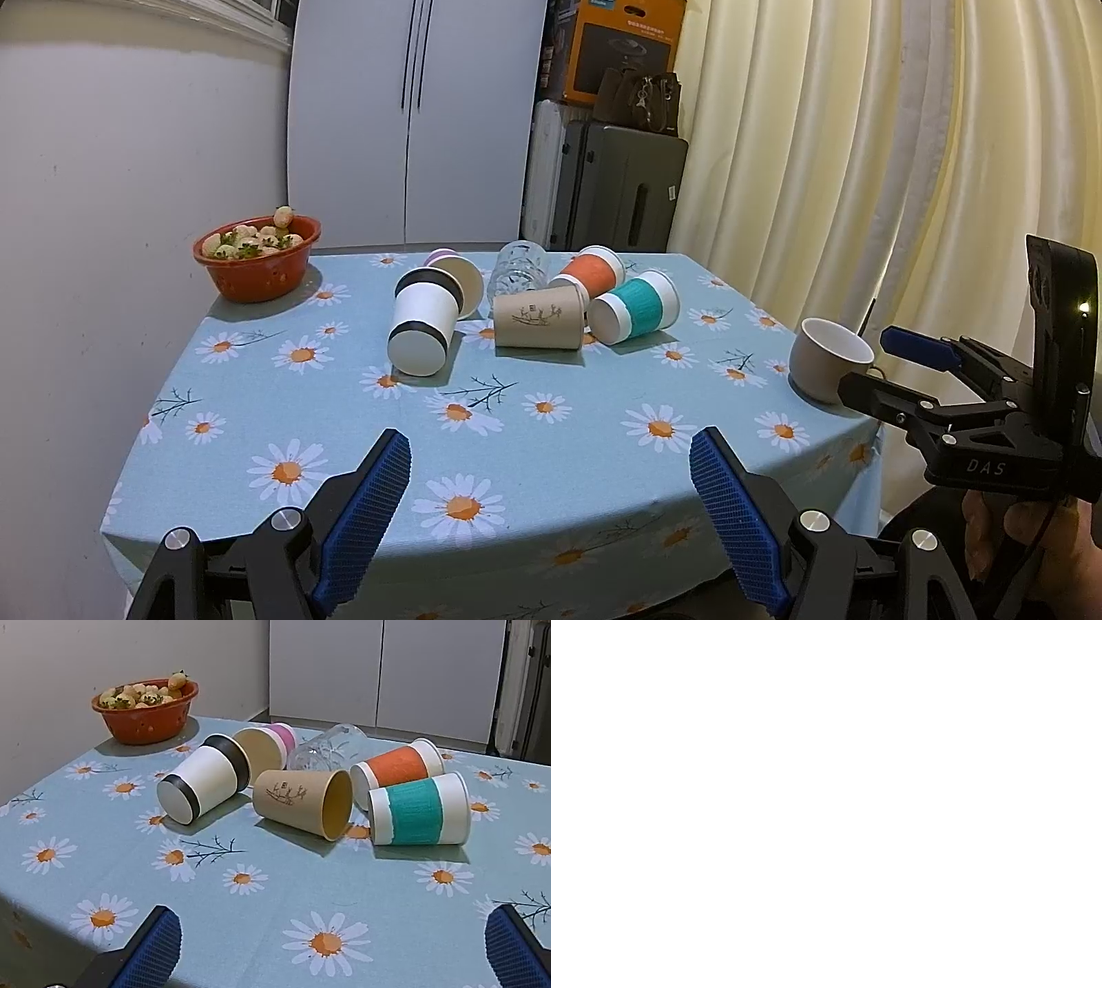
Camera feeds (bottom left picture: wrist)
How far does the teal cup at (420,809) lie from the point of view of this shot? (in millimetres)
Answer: Depth: 383 millimetres.
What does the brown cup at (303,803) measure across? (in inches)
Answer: Around 2.4 inches, I'd say.
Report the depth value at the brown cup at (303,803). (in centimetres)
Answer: Maybe 39.3 centimetres.
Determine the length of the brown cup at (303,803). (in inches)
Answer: It measures roughly 4.1 inches.
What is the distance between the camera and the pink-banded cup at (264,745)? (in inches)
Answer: Depth: 19.2 inches.
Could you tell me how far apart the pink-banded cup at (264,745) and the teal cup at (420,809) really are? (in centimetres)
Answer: They're about 20.7 centimetres apart.
